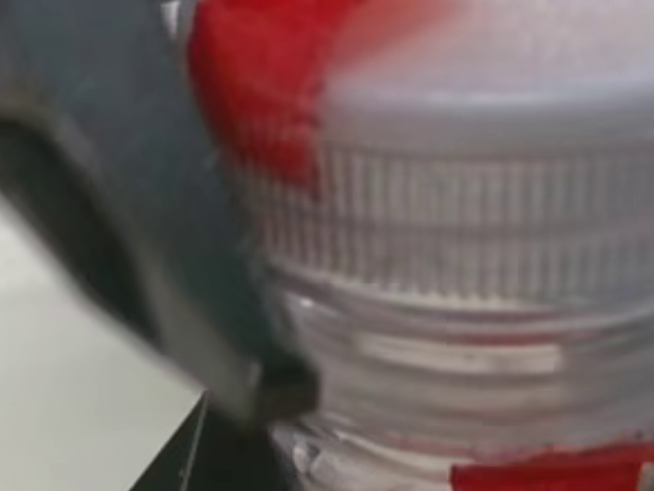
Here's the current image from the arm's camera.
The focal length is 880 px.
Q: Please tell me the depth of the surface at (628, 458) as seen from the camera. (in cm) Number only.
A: 5.4
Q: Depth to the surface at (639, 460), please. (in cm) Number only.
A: 5.4
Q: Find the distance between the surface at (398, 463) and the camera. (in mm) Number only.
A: 55
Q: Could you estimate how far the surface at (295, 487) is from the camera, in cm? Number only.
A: 6.1
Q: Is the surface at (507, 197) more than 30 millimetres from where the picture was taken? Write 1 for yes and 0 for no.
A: 1
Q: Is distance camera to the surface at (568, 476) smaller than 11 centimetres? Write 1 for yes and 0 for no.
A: 1
